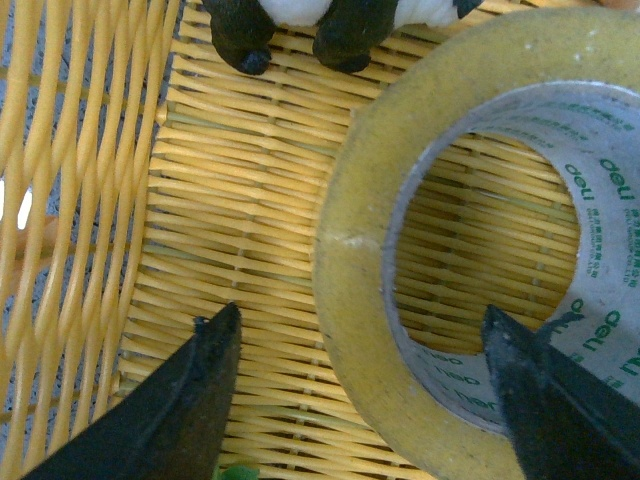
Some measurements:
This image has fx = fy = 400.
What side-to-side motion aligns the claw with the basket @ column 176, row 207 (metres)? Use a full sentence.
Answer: Laterally, the basket @ column 176, row 207 lies away from the gripper tips by 0.057 metres to the left.
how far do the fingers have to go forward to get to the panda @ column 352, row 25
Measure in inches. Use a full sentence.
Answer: Ignoring sideways offset, the panda @ column 352, row 25 is ahead of the fingertips along the gripper's pointing direction by 1.3 inches.
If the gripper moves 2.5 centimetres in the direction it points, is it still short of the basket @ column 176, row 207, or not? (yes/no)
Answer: Yes
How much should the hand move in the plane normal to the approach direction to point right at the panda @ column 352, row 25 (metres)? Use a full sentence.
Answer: The in-plane displacement from the gripper axis to the panda @ column 352, row 25 amounts to 0.002 metres to the left and 0.065 metres up.
